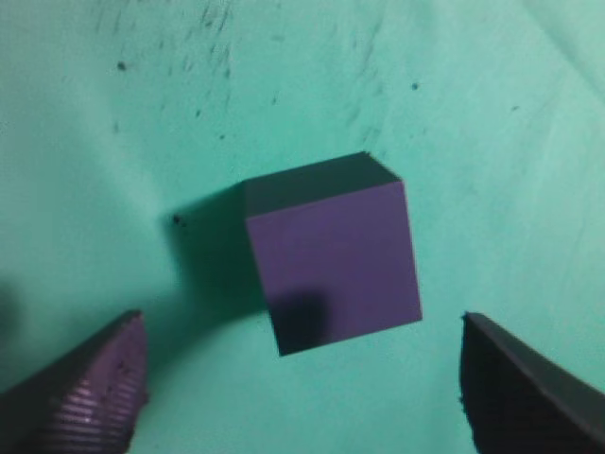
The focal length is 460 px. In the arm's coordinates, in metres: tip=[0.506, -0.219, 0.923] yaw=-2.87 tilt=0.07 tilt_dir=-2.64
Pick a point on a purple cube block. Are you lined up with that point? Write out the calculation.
Purple cube block: at (333, 266)
Where the gripper would land: (288, 227)
Gap right in the image ≈ 0.016 m
Gap up in the image ≈ -0.016 m
Image right, in the arm's axes = (cos(yaw), sin(yaw)) = (cos(-2.87), sin(-2.87)) = (-0.963, -0.268)
Image up, in the arm's axes = (-sin(yaw), cos(yaw)) = (0.268, -0.963)
Move = gap right · image right + gap up · image up = 0.016 · (-0.963, -0.268) + (-0.016) · (0.268, -0.963) = (-0.020, 0.011) m
Goal = tip + move = (0.506, -0.219) + (-0.020, 0.011) = (0.486, -0.208) m
Distance to move = √((-0.020)² + 0.011²) = 0.023 m
Lined up (within 0.02 m)? 0.023 ≥ 0.02, so no
